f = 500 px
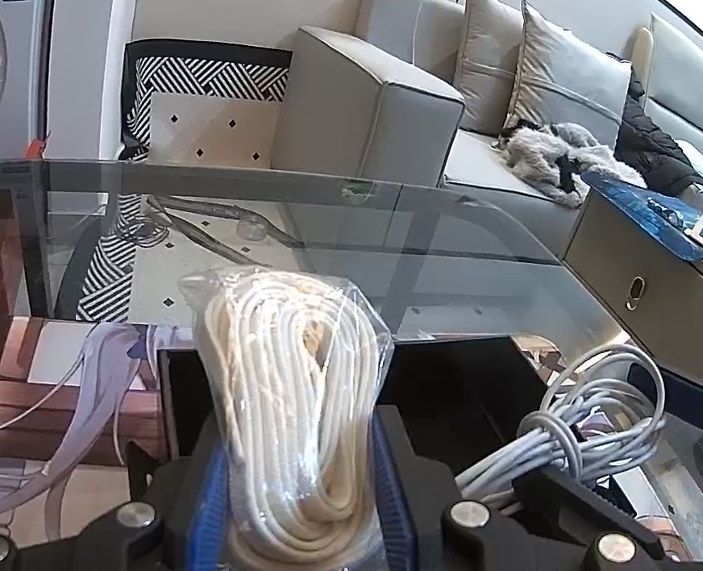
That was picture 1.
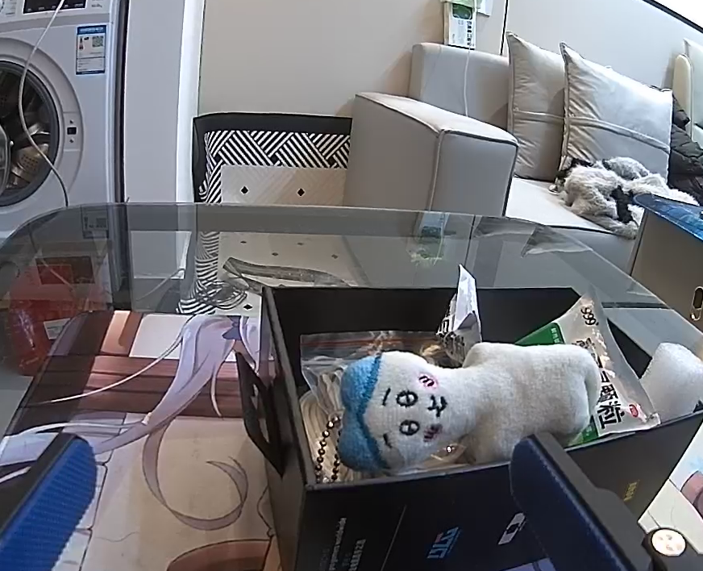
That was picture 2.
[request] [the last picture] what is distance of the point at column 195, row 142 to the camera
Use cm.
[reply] about 146.8 centimeters
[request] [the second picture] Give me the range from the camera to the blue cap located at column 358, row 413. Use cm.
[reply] about 14.7 centimeters
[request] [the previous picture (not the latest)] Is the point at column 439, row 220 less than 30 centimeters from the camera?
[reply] no
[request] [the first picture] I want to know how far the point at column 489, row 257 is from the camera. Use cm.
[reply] about 54.0 centimeters
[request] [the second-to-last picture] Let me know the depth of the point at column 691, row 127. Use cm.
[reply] about 189.2 centimeters
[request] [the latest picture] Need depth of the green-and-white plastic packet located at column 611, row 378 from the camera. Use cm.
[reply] about 18.0 centimeters
